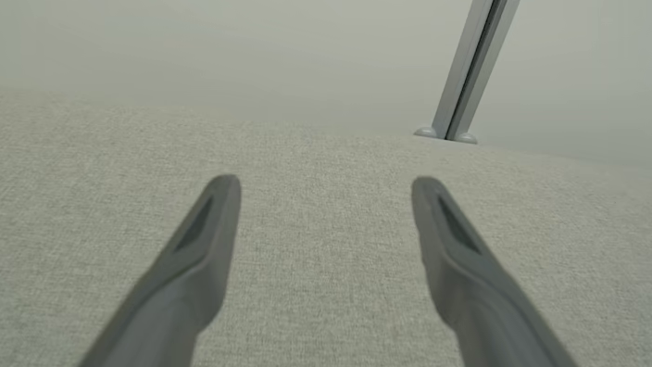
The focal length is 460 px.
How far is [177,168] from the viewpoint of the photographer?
323 millimetres

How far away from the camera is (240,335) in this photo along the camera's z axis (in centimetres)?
21.6

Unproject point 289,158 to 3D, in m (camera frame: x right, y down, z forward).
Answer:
(-0.028, -0.019, 0.355)

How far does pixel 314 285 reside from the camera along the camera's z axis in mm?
246

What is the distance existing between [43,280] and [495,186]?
12.21 inches

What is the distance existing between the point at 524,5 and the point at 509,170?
373 millimetres

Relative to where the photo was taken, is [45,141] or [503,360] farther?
[45,141]

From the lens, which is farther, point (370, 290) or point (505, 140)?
point (505, 140)

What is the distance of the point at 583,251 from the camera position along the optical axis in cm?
30.7

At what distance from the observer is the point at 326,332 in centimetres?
22.4

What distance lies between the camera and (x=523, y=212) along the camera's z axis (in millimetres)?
335

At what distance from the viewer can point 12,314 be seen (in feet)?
0.684

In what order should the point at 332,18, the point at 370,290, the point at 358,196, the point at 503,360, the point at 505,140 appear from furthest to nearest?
1. the point at 505,140
2. the point at 332,18
3. the point at 358,196
4. the point at 370,290
5. the point at 503,360

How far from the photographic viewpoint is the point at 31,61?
2.285 feet

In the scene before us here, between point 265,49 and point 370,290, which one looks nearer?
point 370,290

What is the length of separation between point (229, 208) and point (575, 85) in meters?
0.762

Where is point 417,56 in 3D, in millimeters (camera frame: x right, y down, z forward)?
(140, -195, 683)

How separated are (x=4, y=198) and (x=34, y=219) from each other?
29 millimetres

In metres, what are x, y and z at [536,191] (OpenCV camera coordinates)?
(0.172, 0.006, 0.367)

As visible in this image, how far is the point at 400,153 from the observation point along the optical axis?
39.2 cm

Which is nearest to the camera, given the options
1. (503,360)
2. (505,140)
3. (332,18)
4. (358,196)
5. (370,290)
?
(503,360)

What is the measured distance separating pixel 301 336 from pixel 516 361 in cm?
16.7

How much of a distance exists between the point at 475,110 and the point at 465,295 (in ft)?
2.336
